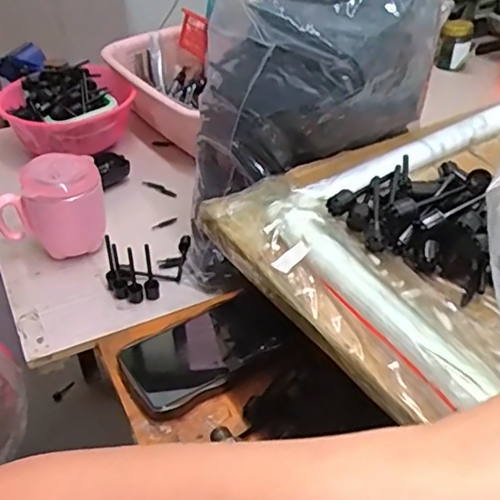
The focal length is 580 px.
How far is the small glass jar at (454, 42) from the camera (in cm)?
91.8
